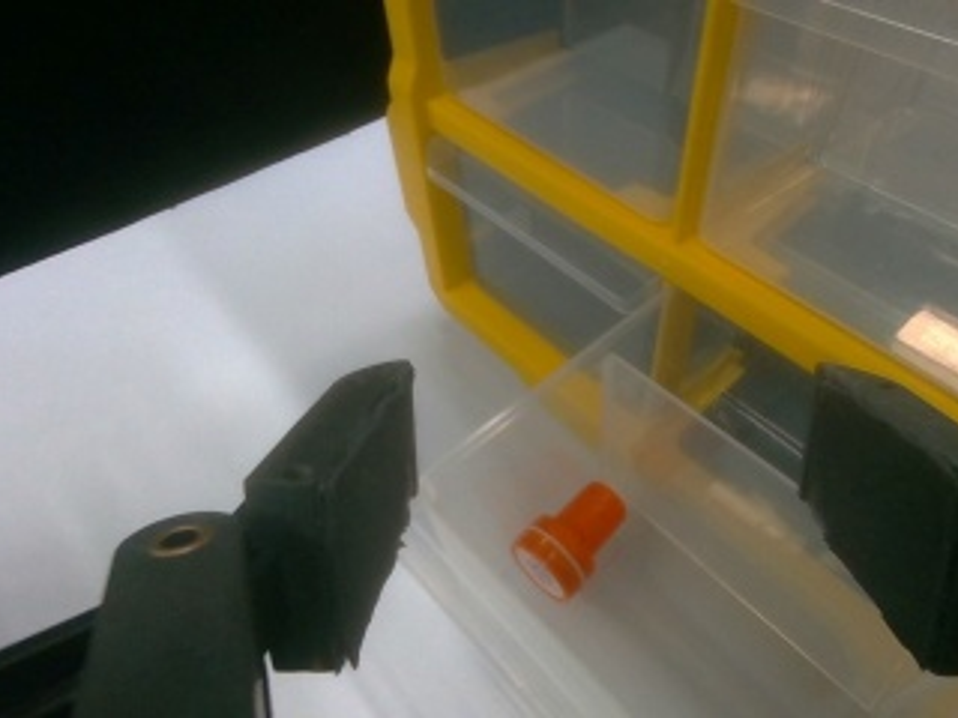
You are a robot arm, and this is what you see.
how long the orange cap at pixel (567,539) in real life
A: 1.9 centimeters
B: 3.8 centimeters
C: 7.8 centimeters
B
How wide is the orange cap at pixel (567,539), for grasping purposes?
A: 0.5 centimeters
B: 1.1 centimeters
C: 2.3 centimeters
D: 4.9 centimeters
C
I'd like the distance from the camera to the orange cap at pixel (567,539).
A: 20.6 centimeters
B: 29.7 centimeters
A
